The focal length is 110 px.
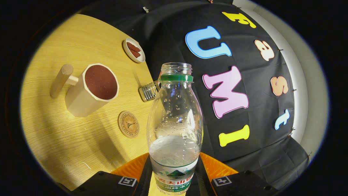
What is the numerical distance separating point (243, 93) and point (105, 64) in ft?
2.680

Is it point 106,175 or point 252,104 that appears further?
point 252,104

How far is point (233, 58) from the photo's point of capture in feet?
2.021

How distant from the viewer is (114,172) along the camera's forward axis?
6.8cm

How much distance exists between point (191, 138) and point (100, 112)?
263 millimetres

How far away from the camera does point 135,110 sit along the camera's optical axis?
37.7 cm

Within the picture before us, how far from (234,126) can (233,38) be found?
0.767m

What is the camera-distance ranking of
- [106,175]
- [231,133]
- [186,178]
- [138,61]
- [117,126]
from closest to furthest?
[106,175] < [186,178] < [117,126] < [138,61] < [231,133]

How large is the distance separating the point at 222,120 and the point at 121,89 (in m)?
0.653

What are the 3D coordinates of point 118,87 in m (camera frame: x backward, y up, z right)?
(-0.181, 0.025, -0.104)

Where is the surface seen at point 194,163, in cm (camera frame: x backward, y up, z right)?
(-9.3, -8.1, 2.2)

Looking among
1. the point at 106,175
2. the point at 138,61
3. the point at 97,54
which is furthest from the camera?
the point at 138,61

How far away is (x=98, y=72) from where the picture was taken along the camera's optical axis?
6.61 inches

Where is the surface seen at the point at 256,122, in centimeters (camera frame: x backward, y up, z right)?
(-62.6, -20.0, 64.5)

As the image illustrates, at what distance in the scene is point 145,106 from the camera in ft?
1.495

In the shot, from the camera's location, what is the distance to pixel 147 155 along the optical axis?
121 mm

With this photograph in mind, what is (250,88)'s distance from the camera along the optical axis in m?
0.614

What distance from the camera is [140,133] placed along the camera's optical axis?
323 mm

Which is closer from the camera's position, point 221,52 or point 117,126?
point 117,126

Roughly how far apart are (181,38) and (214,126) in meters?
0.760

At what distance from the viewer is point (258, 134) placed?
0.628 meters

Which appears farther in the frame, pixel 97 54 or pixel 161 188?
pixel 97 54

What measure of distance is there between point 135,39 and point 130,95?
2.250 feet
